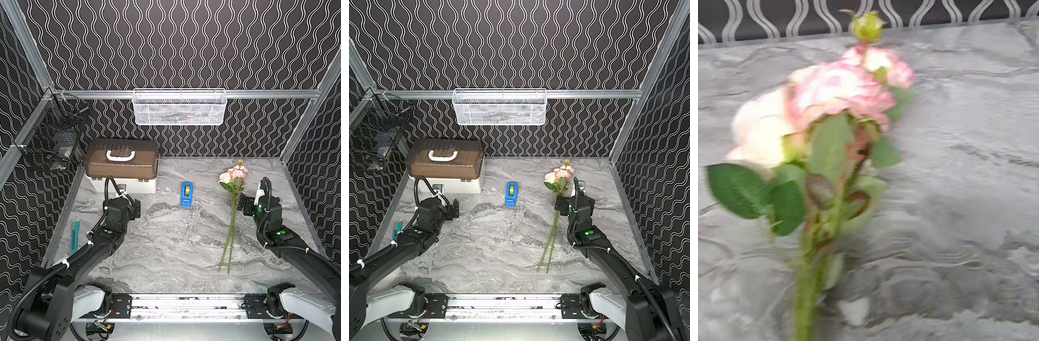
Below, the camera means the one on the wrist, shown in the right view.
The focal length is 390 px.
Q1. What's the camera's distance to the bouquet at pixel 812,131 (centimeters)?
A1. 29.0 centimeters.

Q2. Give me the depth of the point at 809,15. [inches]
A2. 19.6 inches.

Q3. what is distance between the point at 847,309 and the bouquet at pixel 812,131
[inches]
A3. 4.8 inches.

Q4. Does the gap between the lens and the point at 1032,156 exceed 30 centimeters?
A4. Yes.

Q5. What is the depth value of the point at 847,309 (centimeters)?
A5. 28.8 centimeters.

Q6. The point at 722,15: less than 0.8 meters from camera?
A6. Yes.

